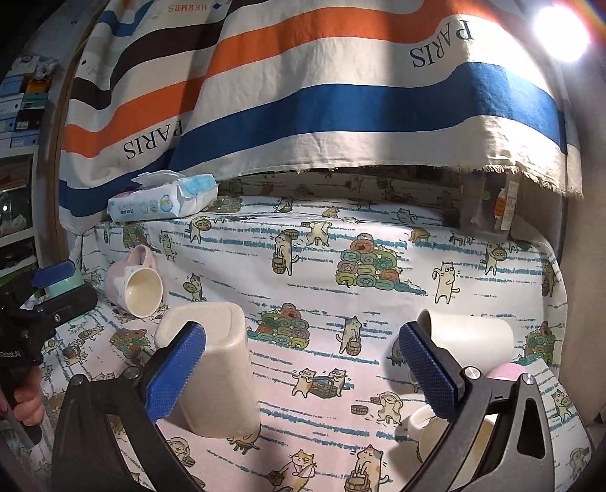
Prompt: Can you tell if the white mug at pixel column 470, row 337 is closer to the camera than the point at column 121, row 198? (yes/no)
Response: yes

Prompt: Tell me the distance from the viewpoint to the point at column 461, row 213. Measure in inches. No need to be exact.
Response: The point at column 461, row 213 sits about 10 inches away.

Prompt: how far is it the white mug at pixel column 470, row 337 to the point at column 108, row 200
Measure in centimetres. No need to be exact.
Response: The distance is about 59 centimetres.

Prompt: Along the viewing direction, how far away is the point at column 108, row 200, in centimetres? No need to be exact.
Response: Close to 32 centimetres.

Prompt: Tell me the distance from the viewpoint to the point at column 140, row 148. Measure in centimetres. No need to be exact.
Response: Around 32 centimetres.

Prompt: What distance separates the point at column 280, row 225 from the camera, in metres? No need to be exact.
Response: Roughly 0.28 metres from the viewpoint.

